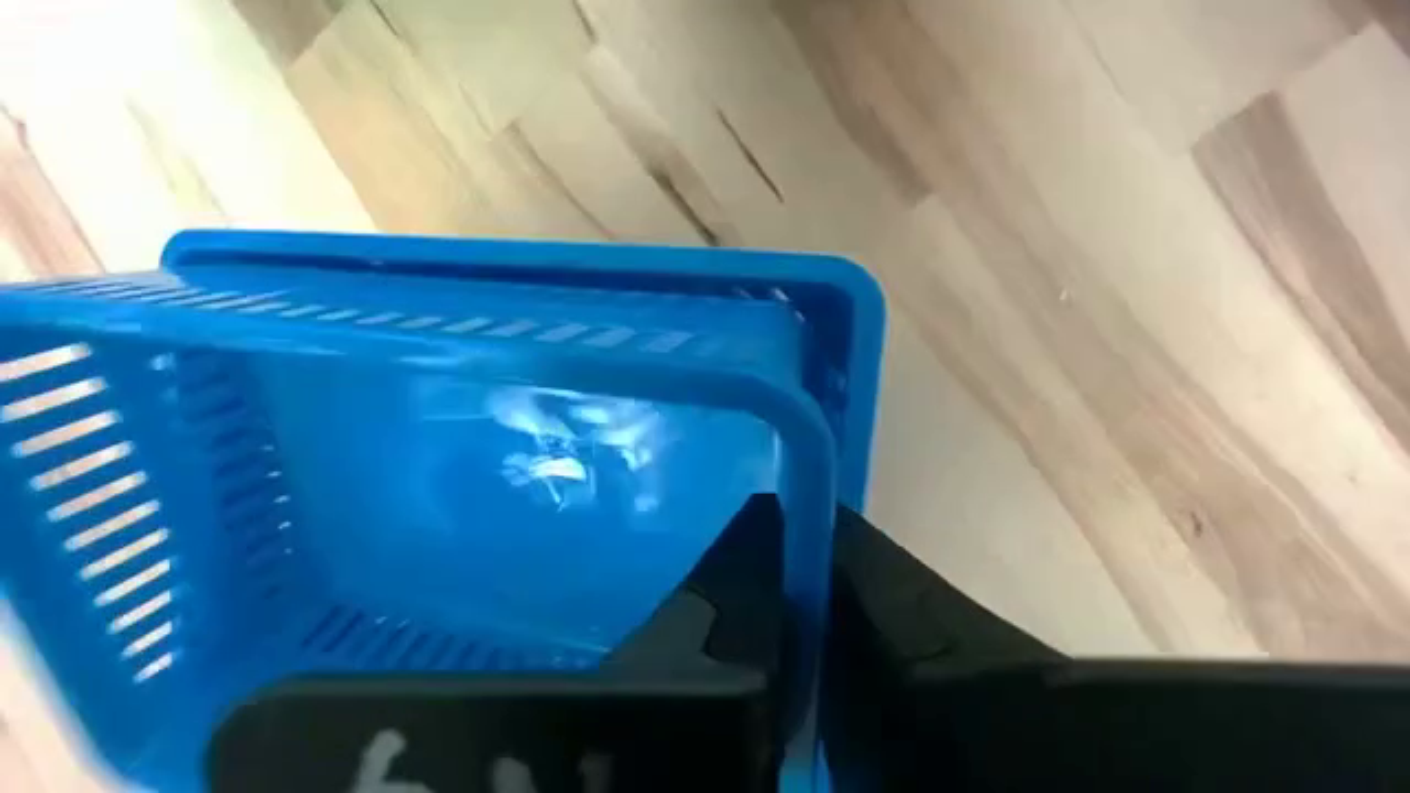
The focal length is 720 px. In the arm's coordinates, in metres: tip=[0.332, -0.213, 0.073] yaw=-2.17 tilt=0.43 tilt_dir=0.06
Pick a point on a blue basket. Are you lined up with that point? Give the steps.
Blue basket: pixel (384, 454)
Going straight down, the gripper lands at: (839, 462)
Offset right in the image ≈ -0.103 m
Offset up in the image ≈ 0.004 m
Image right, in the arm's axes = (cos(yaw), sin(yaw)) = (cos(-2.17), sin(-2.17)) = (-0.564, -0.826)
Image up, in the arm's axes = (-sin(yaw), cos(yaw)) = (0.826, -0.564)
Move = offset right × image right + offset up × image up = -0.103 × (-0.564, -0.826) + 0.004 × (0.826, -0.564) = (0.061, 0.083) m
Target = tip + move = (0.332, -0.213) + (0.061, 0.083) = (0.393, -0.130) m
Length of the move = √(0.061² + 0.083²) = 0.103 m
Lined up (within 0.02 m)? 0.103 ≥ 0.02, so no
